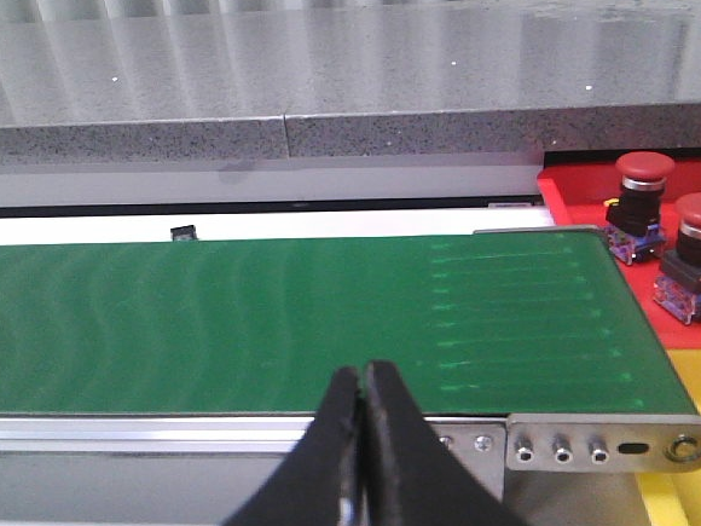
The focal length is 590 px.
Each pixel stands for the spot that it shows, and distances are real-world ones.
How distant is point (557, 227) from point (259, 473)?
0.22 m

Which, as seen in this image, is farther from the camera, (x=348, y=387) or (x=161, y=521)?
(x=161, y=521)

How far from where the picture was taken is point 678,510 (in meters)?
0.24

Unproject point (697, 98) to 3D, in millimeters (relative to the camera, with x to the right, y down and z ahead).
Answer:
(274, -130, 467)

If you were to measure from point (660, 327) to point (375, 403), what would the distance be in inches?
13.39

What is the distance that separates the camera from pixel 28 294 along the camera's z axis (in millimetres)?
350

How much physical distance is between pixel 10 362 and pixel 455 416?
0.22 m

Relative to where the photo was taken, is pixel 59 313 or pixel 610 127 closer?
pixel 59 313

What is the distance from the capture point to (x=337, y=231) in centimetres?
53.1

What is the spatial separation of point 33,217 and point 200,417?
1.482 ft

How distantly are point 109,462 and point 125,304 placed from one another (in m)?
0.09

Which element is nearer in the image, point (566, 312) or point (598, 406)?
point (598, 406)

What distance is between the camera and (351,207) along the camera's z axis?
569mm

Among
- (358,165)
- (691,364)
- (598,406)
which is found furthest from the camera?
(358,165)

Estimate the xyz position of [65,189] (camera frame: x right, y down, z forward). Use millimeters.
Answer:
(-276, -72, 585)

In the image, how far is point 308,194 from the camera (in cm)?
57.3

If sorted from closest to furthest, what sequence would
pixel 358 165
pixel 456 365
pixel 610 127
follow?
pixel 456 365 < pixel 610 127 < pixel 358 165

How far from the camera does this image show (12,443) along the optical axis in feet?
0.89

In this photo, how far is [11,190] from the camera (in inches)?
23.31

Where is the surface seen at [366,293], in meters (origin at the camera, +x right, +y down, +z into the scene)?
(0.009, 0.016, 0.323)

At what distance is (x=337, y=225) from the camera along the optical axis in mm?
540

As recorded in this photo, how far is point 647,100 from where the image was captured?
0.47 meters

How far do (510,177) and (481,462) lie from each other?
342mm
